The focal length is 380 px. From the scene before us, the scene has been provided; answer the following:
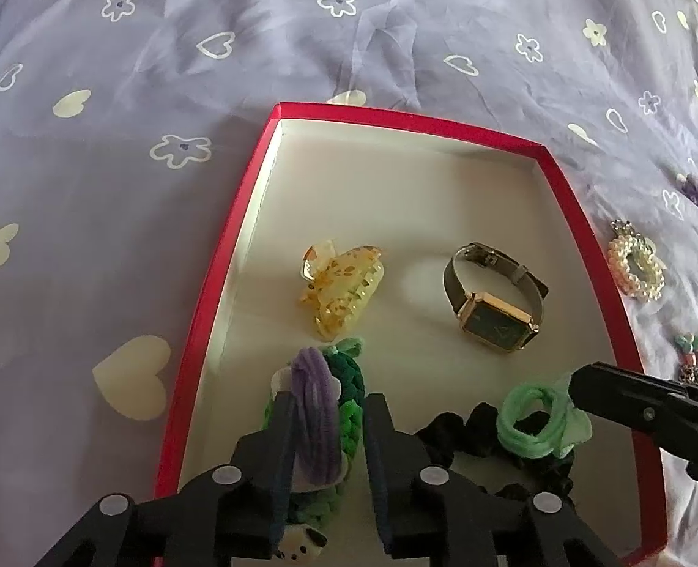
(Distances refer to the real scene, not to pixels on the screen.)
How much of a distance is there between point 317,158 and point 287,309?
12.2 cm

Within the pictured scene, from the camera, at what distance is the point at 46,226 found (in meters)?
0.172

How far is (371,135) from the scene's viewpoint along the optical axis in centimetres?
26.4

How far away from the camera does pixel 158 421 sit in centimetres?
13.0

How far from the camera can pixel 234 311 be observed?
17.0 cm

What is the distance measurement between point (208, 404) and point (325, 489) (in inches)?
2.27

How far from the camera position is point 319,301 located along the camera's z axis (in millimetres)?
163

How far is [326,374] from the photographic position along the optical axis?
0.445 feet

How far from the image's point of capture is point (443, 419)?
13.7 centimetres

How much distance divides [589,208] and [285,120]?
25.2 cm

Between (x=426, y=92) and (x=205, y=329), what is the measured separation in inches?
11.24

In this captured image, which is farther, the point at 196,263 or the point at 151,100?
the point at 151,100

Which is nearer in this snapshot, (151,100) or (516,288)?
(516,288)

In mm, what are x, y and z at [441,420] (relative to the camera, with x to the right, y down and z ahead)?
(37, 52, 136)

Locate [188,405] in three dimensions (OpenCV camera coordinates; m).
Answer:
(-0.059, 0.045, 0.126)

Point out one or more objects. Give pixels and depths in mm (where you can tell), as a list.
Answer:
- green braided band (350, 396)
- red box (200, 335): 142 mm
- purple hair tie (314, 415)

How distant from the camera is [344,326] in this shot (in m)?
0.165

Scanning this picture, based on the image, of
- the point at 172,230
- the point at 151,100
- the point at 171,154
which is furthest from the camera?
the point at 151,100
